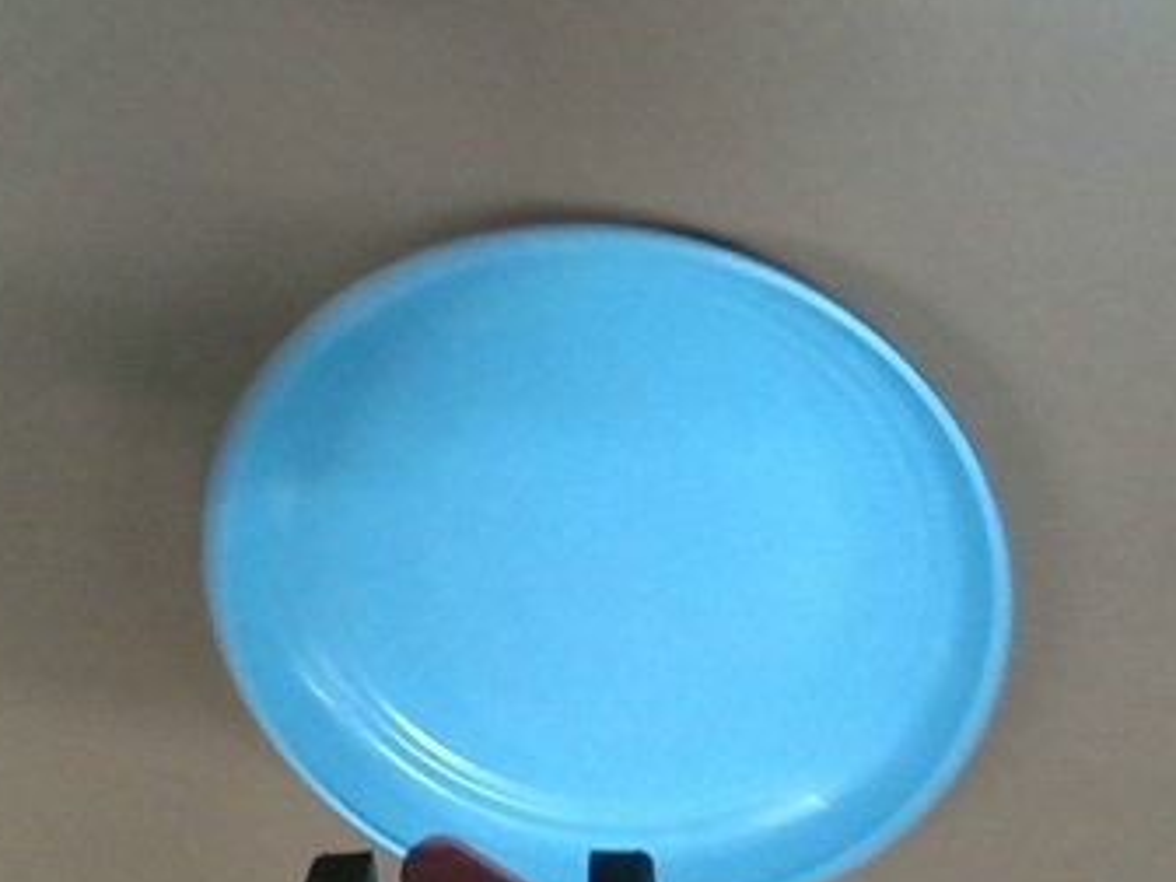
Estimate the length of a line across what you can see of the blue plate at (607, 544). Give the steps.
Actual size ≈ 19.8 cm
Edges: (224, 443), (995, 685)
Apparent size = √((995 - 224)² + (685 - 443)²) = 808 px
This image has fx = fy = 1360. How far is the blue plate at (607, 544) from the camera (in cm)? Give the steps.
Distance = focal length × actual size / apparent size = 1360 × 19.8 / 808 = 33.3 cm
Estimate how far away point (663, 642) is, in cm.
35.8
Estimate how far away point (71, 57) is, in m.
0.32
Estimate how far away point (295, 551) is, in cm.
35.2
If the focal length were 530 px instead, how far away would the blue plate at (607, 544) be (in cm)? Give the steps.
Distance = focal length × actual size / apparent size = 530 × 19.8 / 808 = 13.0 cm
